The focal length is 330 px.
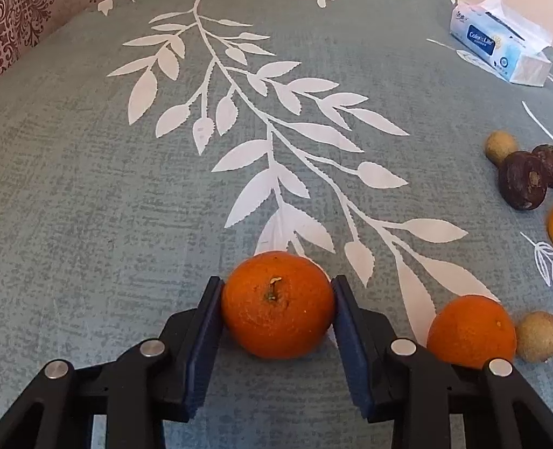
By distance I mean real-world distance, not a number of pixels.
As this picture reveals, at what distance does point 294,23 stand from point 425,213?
230mm

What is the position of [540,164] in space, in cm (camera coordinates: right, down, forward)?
(17.7, -3.6, 16.8)

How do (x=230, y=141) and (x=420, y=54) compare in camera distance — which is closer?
(x=230, y=141)

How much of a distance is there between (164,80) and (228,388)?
7.54 inches

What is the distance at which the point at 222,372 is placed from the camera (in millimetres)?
110

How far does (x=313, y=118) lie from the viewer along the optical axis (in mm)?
201

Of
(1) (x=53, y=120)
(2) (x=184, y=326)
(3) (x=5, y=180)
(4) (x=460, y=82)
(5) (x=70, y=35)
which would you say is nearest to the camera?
(2) (x=184, y=326)

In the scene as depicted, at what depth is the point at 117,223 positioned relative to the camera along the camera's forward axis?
14.0 cm

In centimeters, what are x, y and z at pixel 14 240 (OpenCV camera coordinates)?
(-12.2, 1.0, 12.0)

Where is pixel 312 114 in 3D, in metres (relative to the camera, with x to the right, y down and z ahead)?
(0.023, -0.070, 0.204)

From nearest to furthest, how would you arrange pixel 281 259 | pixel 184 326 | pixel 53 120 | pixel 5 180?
pixel 184 326
pixel 281 259
pixel 5 180
pixel 53 120

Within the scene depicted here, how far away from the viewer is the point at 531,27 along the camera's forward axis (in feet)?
0.868

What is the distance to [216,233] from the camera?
146 mm

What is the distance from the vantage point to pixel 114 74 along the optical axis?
19.6cm

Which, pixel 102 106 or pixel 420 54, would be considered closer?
pixel 102 106

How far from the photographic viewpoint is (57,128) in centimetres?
16.1

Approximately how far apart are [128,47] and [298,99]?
145 millimetres

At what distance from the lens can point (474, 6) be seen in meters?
0.311

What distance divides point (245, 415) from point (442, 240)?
4.97 inches

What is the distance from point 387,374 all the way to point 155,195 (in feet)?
0.420

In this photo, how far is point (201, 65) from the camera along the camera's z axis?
218mm

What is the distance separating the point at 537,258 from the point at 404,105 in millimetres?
145

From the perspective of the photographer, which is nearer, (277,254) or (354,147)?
(277,254)
